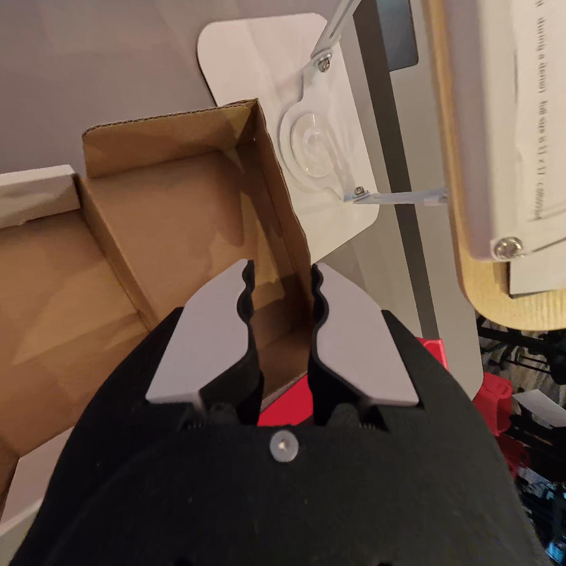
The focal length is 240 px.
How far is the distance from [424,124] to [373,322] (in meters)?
0.417

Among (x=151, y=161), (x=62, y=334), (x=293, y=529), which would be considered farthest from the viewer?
(x=62, y=334)

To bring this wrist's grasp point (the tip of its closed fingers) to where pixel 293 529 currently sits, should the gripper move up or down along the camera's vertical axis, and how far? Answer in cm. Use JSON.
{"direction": "down", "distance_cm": 5.1}

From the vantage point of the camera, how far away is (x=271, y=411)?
260 mm

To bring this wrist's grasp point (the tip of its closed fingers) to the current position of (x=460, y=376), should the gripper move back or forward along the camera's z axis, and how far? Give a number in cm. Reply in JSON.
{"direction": "forward", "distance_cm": 37.8}

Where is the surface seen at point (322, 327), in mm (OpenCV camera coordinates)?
(14, 16, 83)

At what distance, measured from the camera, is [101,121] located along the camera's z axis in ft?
0.556

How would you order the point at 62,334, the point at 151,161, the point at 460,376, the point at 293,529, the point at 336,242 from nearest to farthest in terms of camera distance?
the point at 293,529 < the point at 151,161 < the point at 62,334 < the point at 336,242 < the point at 460,376

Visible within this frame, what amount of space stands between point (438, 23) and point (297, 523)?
184 mm

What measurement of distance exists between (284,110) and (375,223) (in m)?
0.180

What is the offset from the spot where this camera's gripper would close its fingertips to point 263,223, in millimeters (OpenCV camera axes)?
(-15, -33, 32)

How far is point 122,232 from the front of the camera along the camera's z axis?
13.8 cm

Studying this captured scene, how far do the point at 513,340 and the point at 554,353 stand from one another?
22.6 centimetres

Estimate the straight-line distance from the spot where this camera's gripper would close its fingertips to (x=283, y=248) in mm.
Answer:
41

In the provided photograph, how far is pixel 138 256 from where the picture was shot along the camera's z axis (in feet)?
0.470

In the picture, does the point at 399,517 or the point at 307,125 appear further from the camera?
the point at 307,125

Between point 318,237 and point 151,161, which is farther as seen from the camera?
point 318,237

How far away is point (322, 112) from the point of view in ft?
0.835

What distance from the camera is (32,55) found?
5.86 inches

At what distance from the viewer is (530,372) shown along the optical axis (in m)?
3.076

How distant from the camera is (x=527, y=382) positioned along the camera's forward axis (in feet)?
10.051

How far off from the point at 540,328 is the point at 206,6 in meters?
0.348

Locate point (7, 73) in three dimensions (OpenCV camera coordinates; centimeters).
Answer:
(-16.7, -12.7, 14.4)

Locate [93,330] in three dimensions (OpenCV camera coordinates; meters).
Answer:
(-0.144, 0.036, 0.179)

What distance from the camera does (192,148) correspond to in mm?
141

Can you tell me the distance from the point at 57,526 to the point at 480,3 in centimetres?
19.2

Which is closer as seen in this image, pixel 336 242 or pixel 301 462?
pixel 301 462
